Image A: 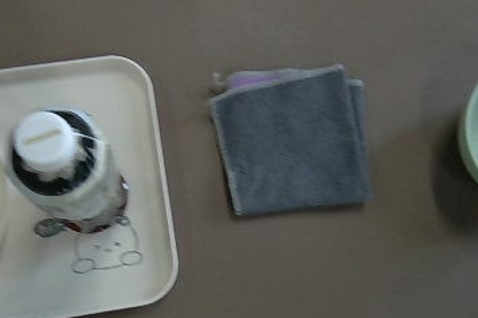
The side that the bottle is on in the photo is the left.
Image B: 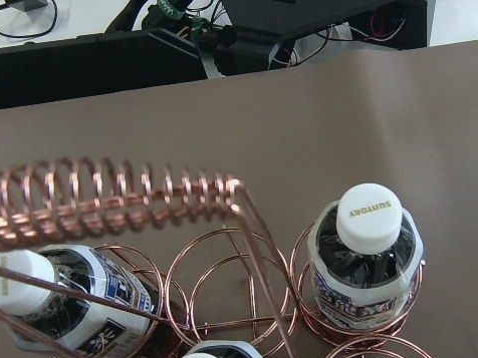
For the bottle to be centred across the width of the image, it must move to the left.
